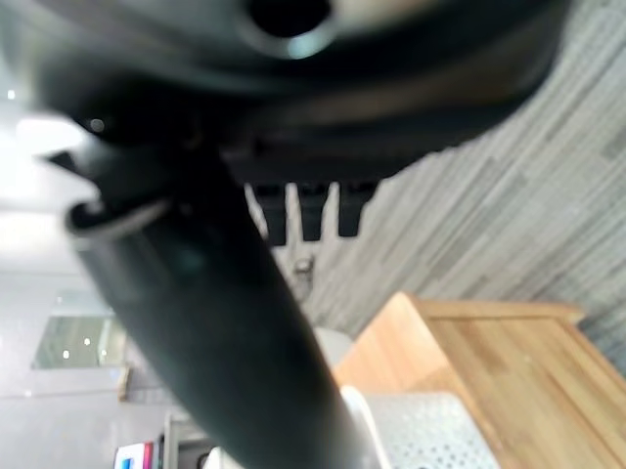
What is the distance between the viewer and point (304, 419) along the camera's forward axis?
0.088 meters

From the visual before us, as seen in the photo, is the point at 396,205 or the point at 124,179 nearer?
the point at 124,179

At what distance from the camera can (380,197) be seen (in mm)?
1086

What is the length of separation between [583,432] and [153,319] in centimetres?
47.7

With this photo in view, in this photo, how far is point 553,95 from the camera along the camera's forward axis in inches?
23.15

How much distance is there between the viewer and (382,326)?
0.420 meters

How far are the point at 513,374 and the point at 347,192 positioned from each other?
14.76 inches

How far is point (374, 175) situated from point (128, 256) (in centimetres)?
7.1

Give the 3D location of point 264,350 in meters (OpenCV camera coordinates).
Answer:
(-0.012, 0.028, 0.078)

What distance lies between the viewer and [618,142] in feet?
1.613

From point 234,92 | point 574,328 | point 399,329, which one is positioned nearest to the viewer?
point 234,92

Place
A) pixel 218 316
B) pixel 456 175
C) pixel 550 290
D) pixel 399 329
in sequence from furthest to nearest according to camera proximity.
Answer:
pixel 456 175
pixel 550 290
pixel 399 329
pixel 218 316

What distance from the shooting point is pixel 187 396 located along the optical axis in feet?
0.250

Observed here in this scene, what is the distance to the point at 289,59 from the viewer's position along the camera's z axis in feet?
0.147

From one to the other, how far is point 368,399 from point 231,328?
0.245 metres

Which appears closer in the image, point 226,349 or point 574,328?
point 226,349

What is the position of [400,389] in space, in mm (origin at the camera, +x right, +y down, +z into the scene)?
(116, 188, 382)

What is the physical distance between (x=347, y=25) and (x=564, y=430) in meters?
0.463

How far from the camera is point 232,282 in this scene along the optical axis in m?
0.071

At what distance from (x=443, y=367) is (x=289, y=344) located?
322mm

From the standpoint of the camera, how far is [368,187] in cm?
12.3

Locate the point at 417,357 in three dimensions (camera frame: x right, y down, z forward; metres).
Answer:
(0.132, 0.141, 0.368)
